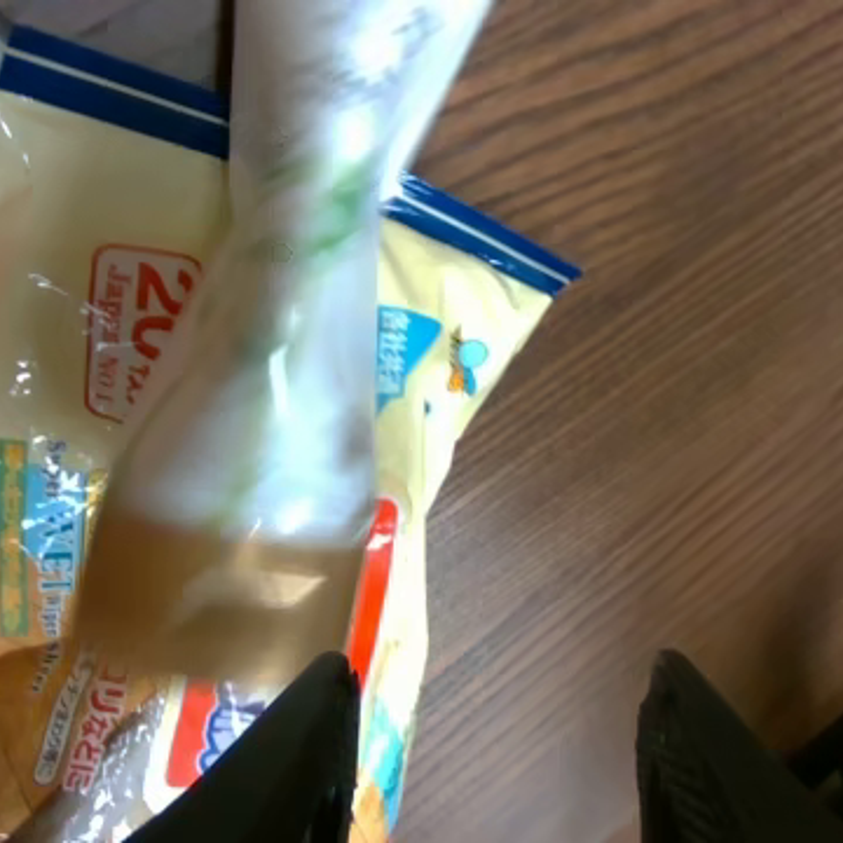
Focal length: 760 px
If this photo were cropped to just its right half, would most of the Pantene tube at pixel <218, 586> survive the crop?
no
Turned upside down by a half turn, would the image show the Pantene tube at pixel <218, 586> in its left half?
no
